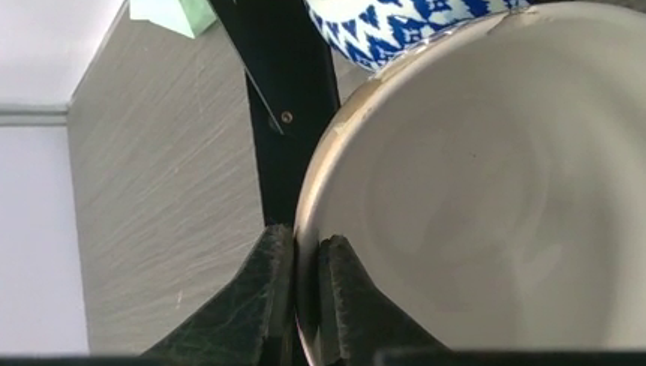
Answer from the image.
Report the depth value at pixel (191,338). I need it in mm. No need to be exact. -> 85
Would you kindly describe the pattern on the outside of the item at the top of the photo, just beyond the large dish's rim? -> Blue zigzag-like shapes on white
In this image, is the glossy white ceramic bowl at (549,188) over 100 millimeters away from the camera? -> Yep.
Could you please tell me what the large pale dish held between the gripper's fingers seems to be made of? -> Glazed ceramic
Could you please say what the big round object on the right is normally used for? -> Holding or serving food
